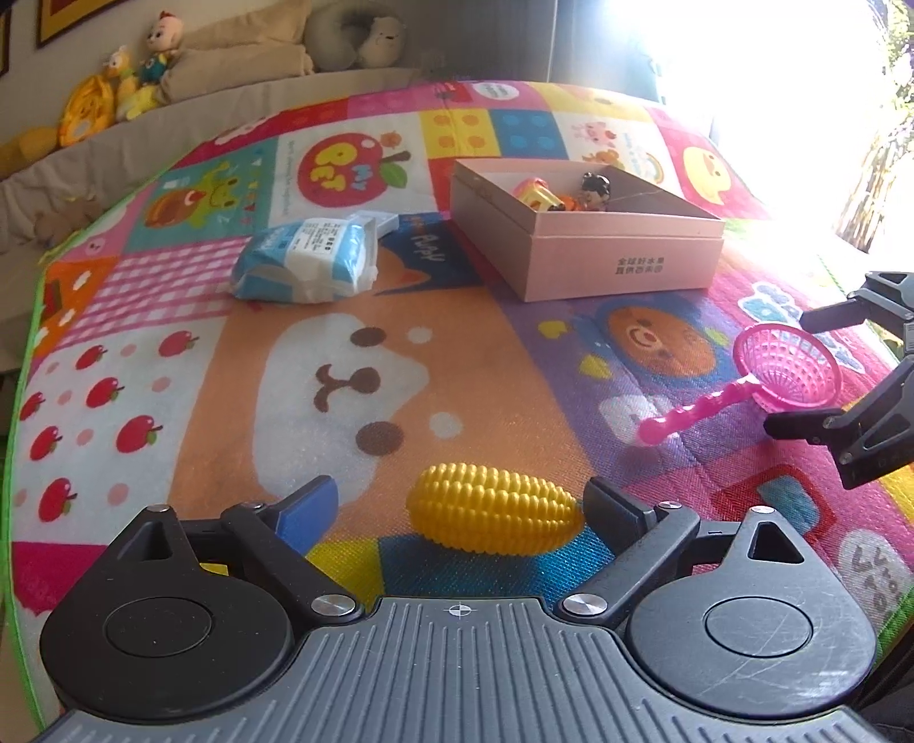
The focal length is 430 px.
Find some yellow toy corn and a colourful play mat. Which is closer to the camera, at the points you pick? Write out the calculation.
Yellow toy corn: at (494, 509), depth: about 12.6 cm
Colourful play mat: at (372, 372), depth: about 23.9 cm
Comparison: 12.6 < 23.9
Answer: yellow toy corn
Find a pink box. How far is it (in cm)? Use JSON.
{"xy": [583, 235], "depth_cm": 27.8}
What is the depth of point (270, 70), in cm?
88.9
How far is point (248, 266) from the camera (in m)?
0.279
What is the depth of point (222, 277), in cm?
33.5
